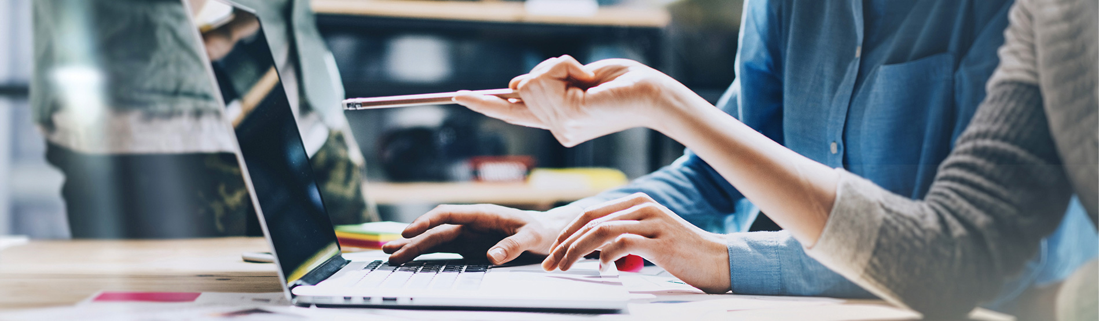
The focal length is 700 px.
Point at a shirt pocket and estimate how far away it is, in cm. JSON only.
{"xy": [908, 122], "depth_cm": 58.1}
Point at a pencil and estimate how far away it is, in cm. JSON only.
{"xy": [418, 100], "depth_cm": 62.1}
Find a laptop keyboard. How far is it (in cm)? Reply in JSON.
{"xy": [423, 275], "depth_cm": 57.1}
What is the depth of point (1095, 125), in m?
0.536
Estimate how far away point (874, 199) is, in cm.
55.0
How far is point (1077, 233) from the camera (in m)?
0.532
